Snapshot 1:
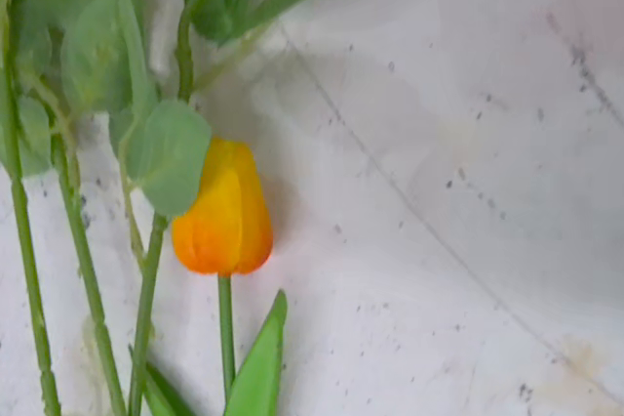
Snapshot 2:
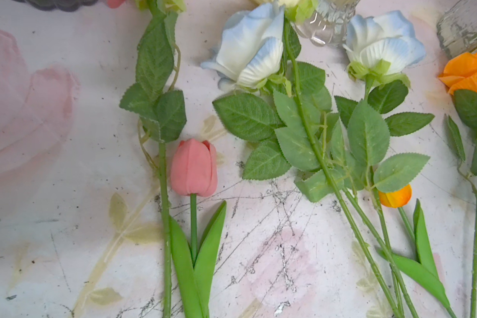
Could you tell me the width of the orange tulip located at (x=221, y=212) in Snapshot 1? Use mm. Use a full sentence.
The width of the orange tulip located at (x=221, y=212) in Snapshot 1 is 29 millimetres.
